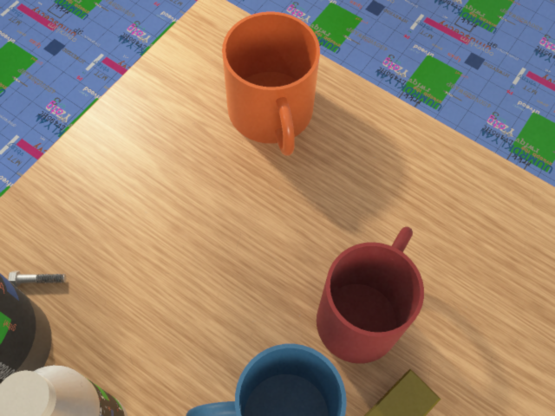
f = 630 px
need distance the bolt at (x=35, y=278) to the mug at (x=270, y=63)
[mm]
That's roughly 299 mm.

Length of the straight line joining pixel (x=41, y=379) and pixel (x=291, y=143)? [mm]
It's about 283 mm.

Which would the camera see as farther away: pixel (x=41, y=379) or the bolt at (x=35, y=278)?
Farther: the bolt at (x=35, y=278)

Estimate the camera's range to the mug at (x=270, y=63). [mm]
That's 627 mm.

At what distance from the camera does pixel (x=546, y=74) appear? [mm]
Approximately 1522 mm.

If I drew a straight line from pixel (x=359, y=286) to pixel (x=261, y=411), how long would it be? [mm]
Looks like 133 mm.

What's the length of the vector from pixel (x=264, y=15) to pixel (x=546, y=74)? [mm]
Roughly 1174 mm.

